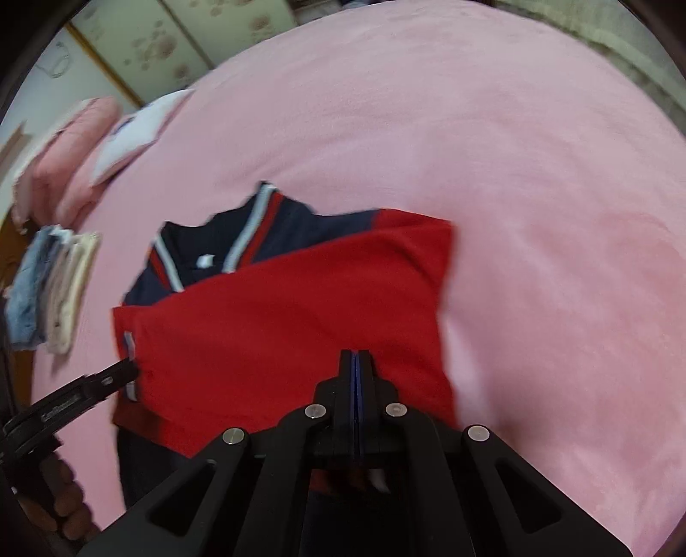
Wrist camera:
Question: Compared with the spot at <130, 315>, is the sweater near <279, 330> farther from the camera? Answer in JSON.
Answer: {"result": false}

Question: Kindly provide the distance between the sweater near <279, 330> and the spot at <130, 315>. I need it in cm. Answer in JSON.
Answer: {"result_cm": 16.2}

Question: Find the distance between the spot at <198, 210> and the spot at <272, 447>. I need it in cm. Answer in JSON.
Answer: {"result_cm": 20.4}

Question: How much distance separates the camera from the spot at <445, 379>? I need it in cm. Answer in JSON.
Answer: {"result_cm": 11.1}

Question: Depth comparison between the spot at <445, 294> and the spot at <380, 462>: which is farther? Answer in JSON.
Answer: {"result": "spot at <445, 294>"}

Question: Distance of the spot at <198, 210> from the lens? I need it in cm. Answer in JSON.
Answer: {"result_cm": 19.1}

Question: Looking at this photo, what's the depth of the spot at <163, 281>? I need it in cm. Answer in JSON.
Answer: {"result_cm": 17.8}

